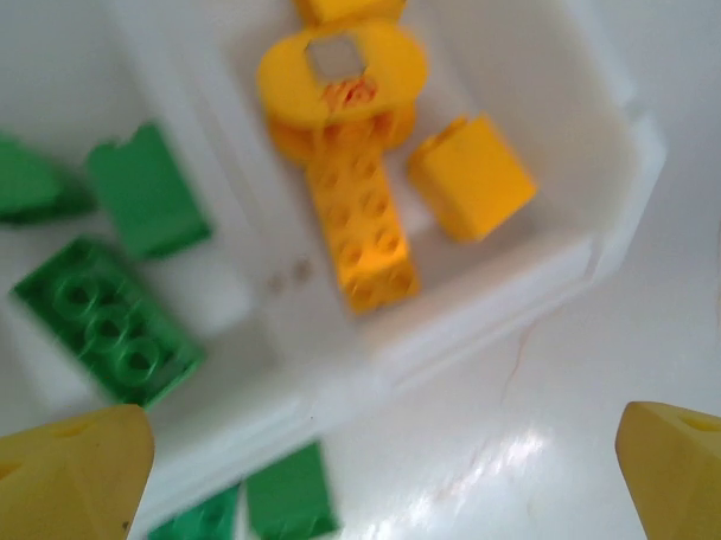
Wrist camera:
(1) Does moving the small green studded plastic brick at column 109, row 323 a short way to the left in the image take it farther from the green lego at column 288, row 497?
Options: no | yes
Solution: yes
(2) If this photo were cut into a left photo and a right photo, which one, right or left, would the white bin at column 521, row 53 mostly be missing from?
Options: right | left
Solution: left
(3) Reading the image from right to left, which do you come to first, the small green studded plastic brick at column 109, row 323 or the green lego at column 288, row 497?
Options: the small green studded plastic brick | the green lego
Solution: the green lego
(4) Looking at this photo's reflection in a mirror, which side of the picture is the white bin at column 521, row 53 on, left or right?
Options: left | right
Solution: left
